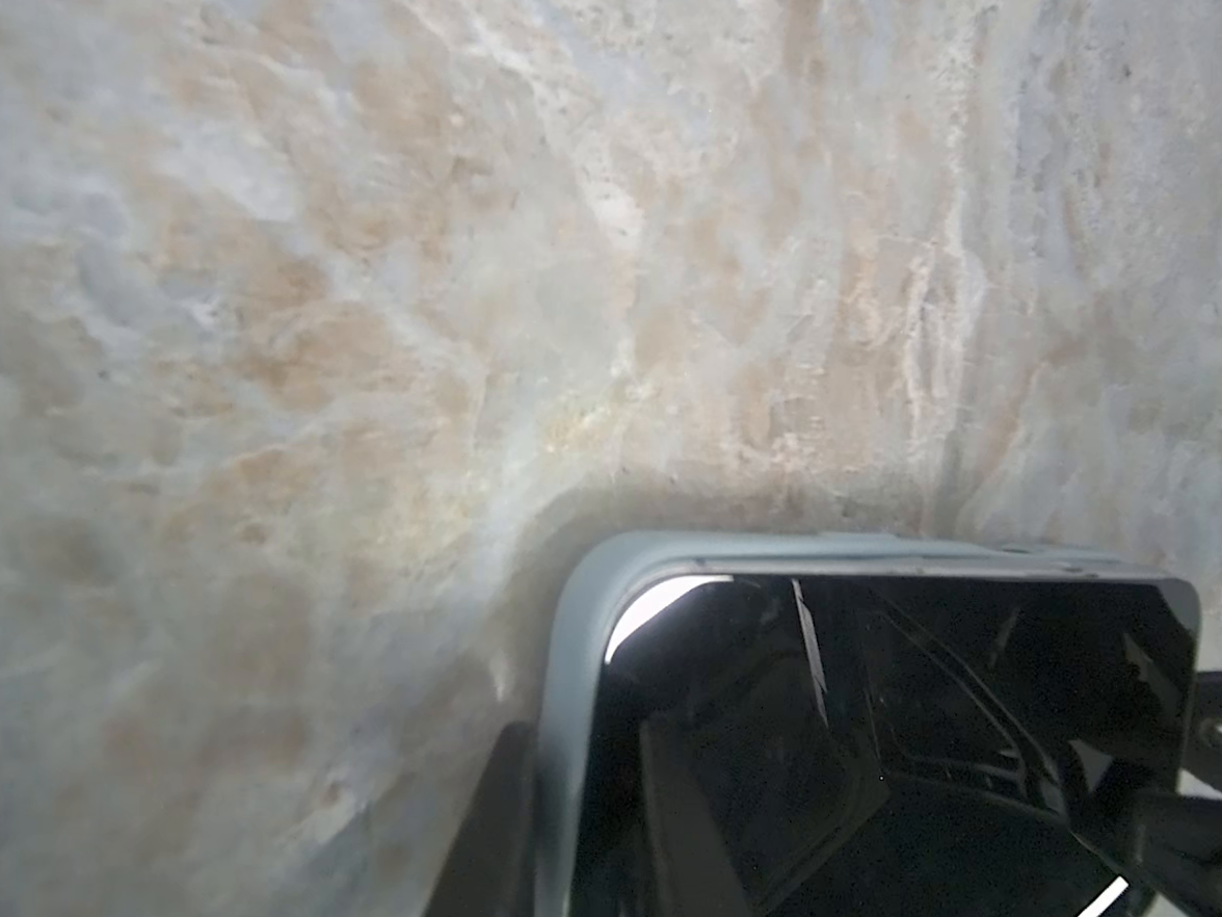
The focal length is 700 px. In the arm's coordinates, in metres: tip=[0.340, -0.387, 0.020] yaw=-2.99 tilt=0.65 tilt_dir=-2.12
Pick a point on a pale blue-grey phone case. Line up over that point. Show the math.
Pale blue-grey phone case: at (581, 636)
Spot straight below the gripper: (575, 761)
Error right in the picture ≈ 0.000 m
Error up in the picture ≈ 0.015 m
Picture right, in the arm's axes = (cos(yaw), sin(yaw)) = (cos(-2.99), sin(-2.99)) = (-0.989, -0.151)
Picture up, in the arm's axes = (-sin(yaw), cos(yaw)) = (0.151, -0.989)
Move = error right × picture right + error up × picture up = 0.000 × (-0.989, -0.151) + 0.015 × (0.151, -0.989) = (0.002, -0.015) m
Goal = tip + move = (0.340, -0.387) + (0.002, -0.015) = (0.342, -0.402) m
Length of the move = √(0.002² + (-0.015)²) = 0.015 m
Lined up before the move (within 0.02 m)? 0.015 < 0.02, so yes
